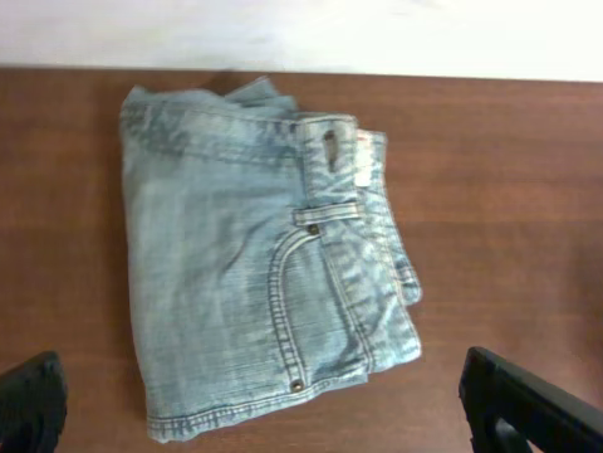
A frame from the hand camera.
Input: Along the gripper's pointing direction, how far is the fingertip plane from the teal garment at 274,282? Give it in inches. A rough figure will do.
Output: about 7 in
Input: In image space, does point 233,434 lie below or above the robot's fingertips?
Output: below
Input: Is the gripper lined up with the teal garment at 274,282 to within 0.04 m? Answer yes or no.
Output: no
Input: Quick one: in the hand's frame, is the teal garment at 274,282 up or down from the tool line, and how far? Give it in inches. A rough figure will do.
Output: 4 in down
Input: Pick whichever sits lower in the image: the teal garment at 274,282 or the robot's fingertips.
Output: the robot's fingertips
